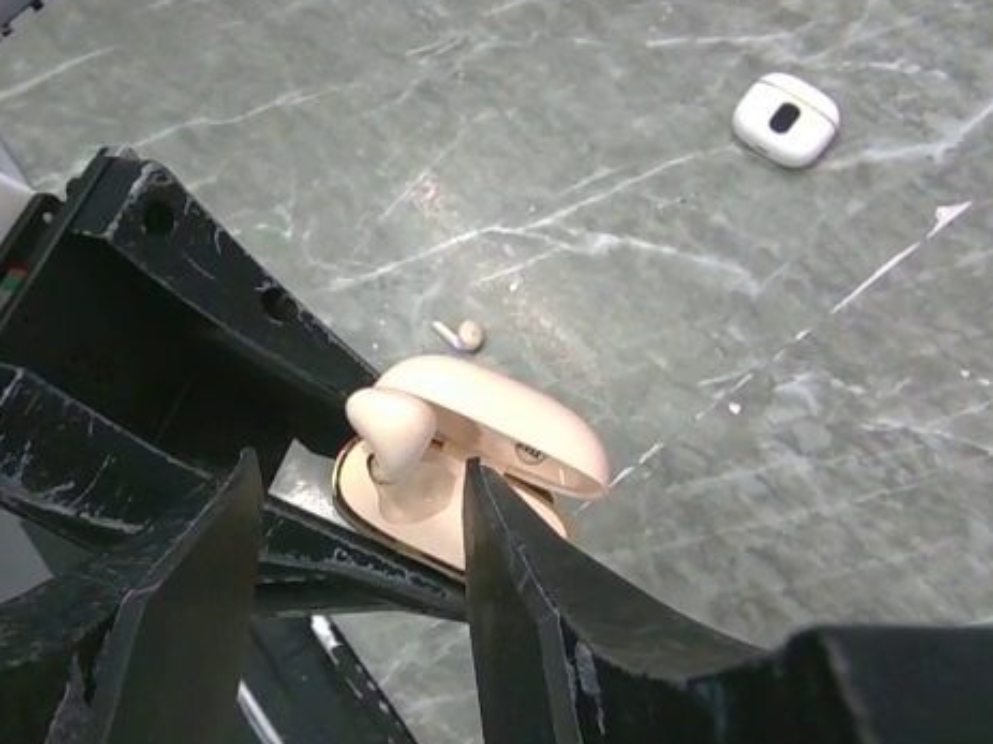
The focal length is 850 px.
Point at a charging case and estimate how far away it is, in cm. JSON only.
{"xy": [502, 423], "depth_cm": 17.0}
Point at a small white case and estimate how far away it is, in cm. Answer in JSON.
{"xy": [788, 118], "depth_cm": 47.1}
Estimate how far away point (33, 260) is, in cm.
16.8
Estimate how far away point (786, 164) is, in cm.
48.1
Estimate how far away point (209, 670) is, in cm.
11.0
